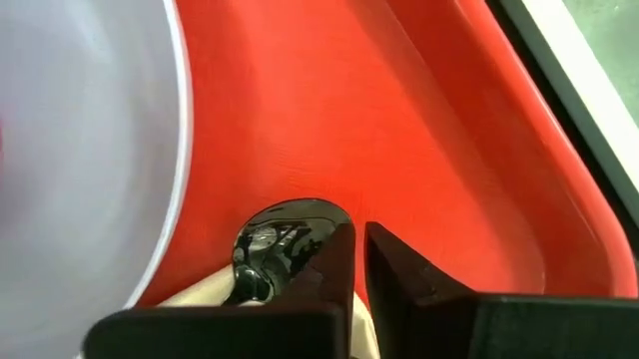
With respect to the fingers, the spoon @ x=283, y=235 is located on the left.
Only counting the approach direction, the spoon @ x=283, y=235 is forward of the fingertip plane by 15 millimetres.
